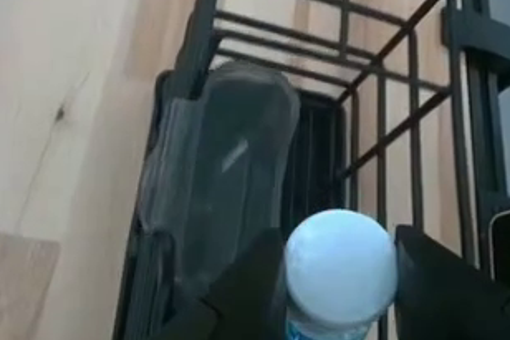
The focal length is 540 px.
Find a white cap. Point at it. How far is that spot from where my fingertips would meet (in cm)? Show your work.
Where the fingertips would meet: at (341, 240), depth ≈ 11.0 cm
White cap: at (341, 271), depth ≈ 9.6 cm
Ahead = object depth − fingertip depth = 9.6 − 11.0 = -1.4 cm
Right of the fingertips ≈ -0.1 cm
Down from the fingertips ≈ 0.3 cm
Total distance = √(ahead² + right² + down²) = √((-1.4)² + (-0.1)² + 0.3²) = 1.4 cm
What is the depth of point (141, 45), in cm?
23.5
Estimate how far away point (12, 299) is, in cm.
18.1
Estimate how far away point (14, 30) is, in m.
0.22
